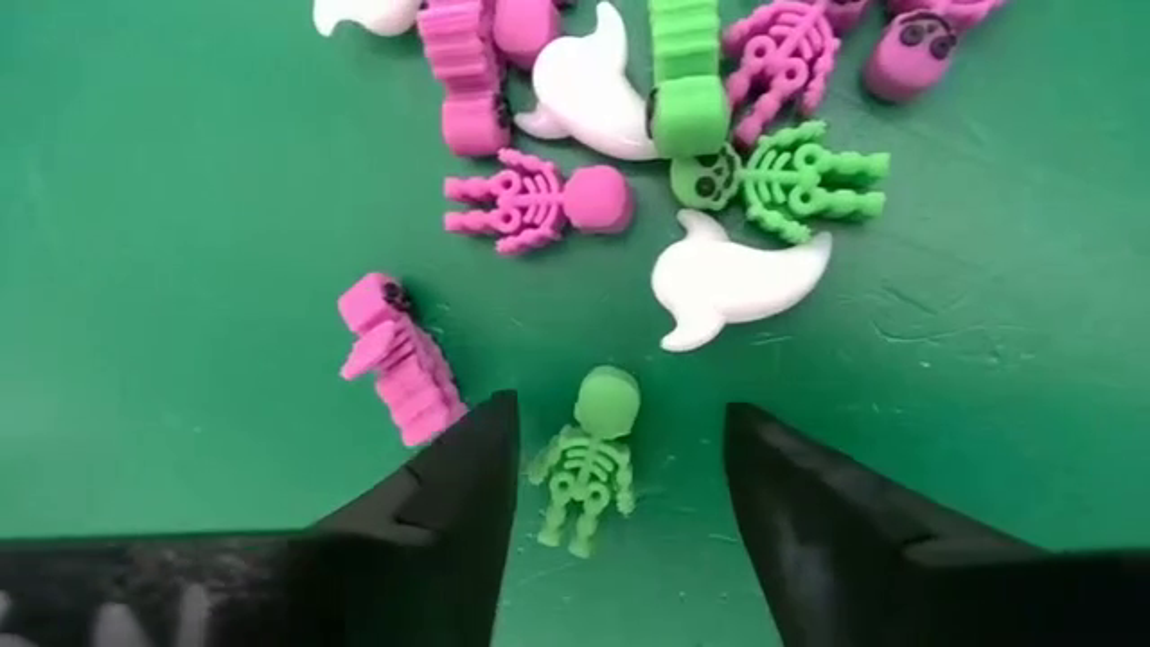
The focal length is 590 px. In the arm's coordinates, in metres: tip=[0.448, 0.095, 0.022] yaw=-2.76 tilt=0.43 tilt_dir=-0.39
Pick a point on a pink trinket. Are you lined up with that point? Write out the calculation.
Pink trinket: pixel (399, 367)
Spot straight below the gripper: (637, 423)
Offset right in the image ~ -0.047 m
Offset up in the image ~ 0.010 m
Image right, in the arm's axes = (cos(yaw), sin(yaw)) = (cos(-2.76), sin(-2.76)) = (-0.928, -0.372)
Image up, in the arm's axes = (-sin(yaw), cos(yaw)) = (0.372, -0.928)
Move = offset right * image right + offset up * image up = -0.047 * (-0.928, -0.372) + 0.010 * (0.372, -0.928) = (0.047, 0.008) m
Target = tip + move = (0.448, 0.095) + (0.047, 0.008) = (0.495, 0.103) m
Distance to move = sqrt(0.047**2 + 0.008**2) = 0.048 m
Lined up (within 0.02 m)? 0.048 >= 0.02, so no
